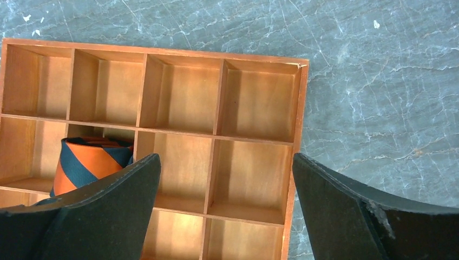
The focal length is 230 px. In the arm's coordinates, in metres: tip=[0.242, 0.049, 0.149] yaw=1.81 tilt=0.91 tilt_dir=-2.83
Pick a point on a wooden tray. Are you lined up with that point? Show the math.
Wooden tray: at (206, 108)
Spot straight below the gripper: (237, 146)
Error right in the image ~ -0.039 m
Error up in the image ~ 0.048 m
Image right, in the arm's axes = (cos(yaw), sin(yaw)) = (cos(1.81), sin(1.81)) = (-0.237, 0.972)
Image up, in the arm's axes = (-sin(yaw), cos(yaw)) = (-0.972, -0.237)
Move = error right * image right + error up * image up = -0.039 * (-0.237, 0.972) + 0.048 * (-0.972, -0.237) = (-0.037, -0.049) m
New position = tip + move = (0.242, 0.049) + (-0.037, -0.049) = (0.205, 0.000) m
Length of the move = sqrt((-0.037)**2 + (-0.049)**2) = 0.061 m
Lined up (within 0.02 m)? 0.061 >= 0.02, so no
